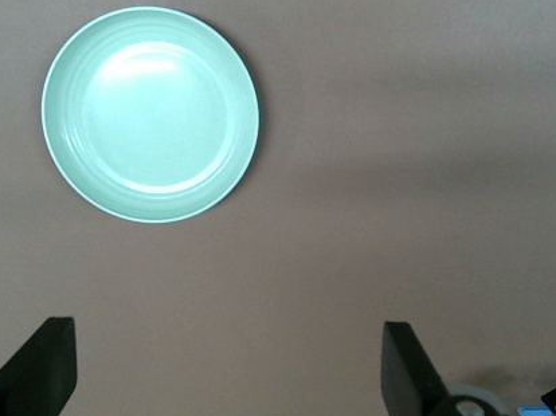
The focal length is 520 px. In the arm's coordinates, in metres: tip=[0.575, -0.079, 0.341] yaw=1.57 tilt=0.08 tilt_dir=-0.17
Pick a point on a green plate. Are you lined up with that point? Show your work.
Green plate: pixel (151, 114)
Where the gripper would land: (257, 154)
Error right in the image ≈ -0.101 m
Error up in the image ≈ 0.041 m
Image right, in the arm's axes = (cos(yaw), sin(yaw)) = (cos(1.57), sin(1.57)) = (0.001, 1.000)
Image up, in the arm's axes = (-sin(yaw), cos(yaw)) = (-1.000, 0.001)
Move = error right × image right + error up × image up = -0.101 × (0.001, 1.000) + 0.041 × (-1.000, 0.001) = (-0.041, -0.101) m
New position = tip + move = (0.575, -0.079) + (-0.041, -0.101) = (0.534, -0.180) m
Length of the move = √((-0.041)² + (-0.101)²) = 0.109 m
Lined up (within 0.02 m)? 0.109 ≥ 0.02, so no
